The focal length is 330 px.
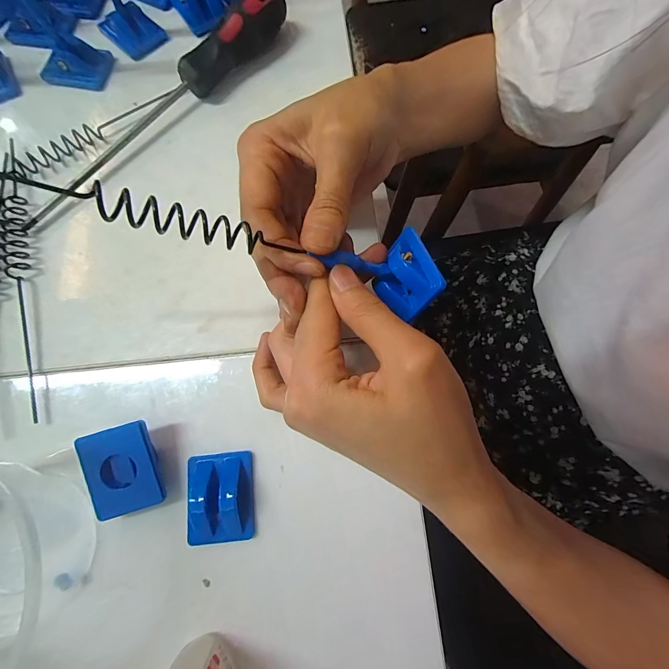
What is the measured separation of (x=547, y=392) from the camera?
33.3 centimetres

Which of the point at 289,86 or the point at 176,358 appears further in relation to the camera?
the point at 289,86

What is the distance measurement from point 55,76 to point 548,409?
19.82 inches

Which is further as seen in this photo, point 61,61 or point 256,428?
point 61,61

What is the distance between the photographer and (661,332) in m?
0.215

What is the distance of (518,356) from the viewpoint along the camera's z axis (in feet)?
1.156

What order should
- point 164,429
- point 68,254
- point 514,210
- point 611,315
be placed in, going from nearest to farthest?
1. point 164,429
2. point 68,254
3. point 611,315
4. point 514,210

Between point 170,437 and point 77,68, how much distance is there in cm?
27.1

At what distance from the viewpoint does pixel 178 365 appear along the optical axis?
7.76 inches

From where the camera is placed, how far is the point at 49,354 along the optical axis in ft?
0.648

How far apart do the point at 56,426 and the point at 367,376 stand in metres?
0.185

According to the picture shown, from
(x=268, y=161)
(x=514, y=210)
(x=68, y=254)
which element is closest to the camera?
(x=268, y=161)

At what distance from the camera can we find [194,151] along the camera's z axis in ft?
0.776

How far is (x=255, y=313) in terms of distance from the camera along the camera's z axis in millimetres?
205

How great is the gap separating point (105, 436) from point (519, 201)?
3.784 ft

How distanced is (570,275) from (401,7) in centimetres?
75.3

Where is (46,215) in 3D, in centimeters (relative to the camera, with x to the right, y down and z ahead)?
(-18.6, -7.6, 21.4)

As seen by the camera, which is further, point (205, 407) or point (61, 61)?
point (61, 61)

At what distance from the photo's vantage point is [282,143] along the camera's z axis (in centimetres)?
15.8

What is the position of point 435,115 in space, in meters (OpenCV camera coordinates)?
(0.069, -0.148, 0.226)

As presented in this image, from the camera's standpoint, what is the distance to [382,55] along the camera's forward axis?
670 mm

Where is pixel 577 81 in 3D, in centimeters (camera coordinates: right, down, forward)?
(16.0, -16.6, 21.8)

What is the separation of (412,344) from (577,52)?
0.811 ft
